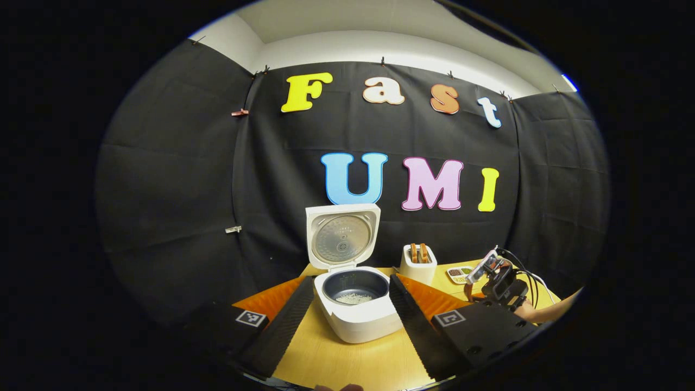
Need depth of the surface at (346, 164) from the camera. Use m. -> approximately 0.852 m
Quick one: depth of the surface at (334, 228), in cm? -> approximately 52.3 cm
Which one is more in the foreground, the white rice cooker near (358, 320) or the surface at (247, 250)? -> the white rice cooker near (358, 320)
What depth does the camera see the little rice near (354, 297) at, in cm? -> approximately 52.8 cm
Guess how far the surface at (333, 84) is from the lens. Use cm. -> approximately 78.9 cm
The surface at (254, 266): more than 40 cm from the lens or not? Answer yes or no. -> yes
